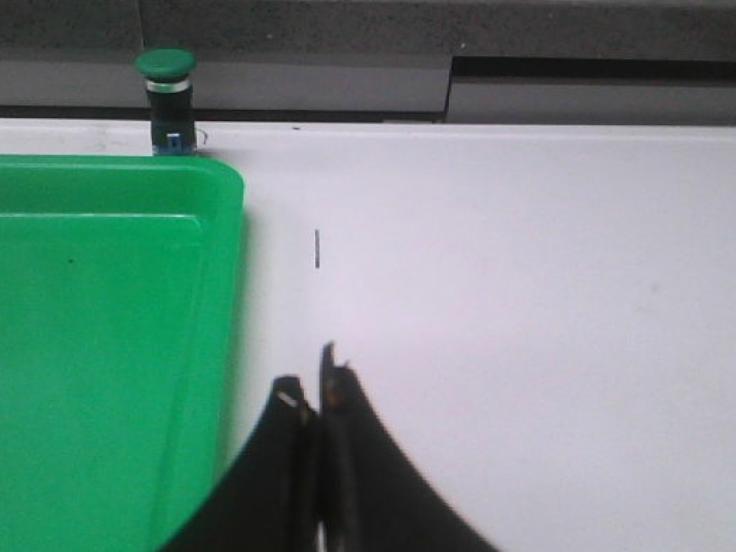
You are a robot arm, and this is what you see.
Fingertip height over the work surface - 142 millimetres.
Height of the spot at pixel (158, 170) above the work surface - 30 millimetres.
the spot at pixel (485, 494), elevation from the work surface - 0 millimetres.
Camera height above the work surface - 235 millimetres.
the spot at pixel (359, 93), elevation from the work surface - 21 millimetres.
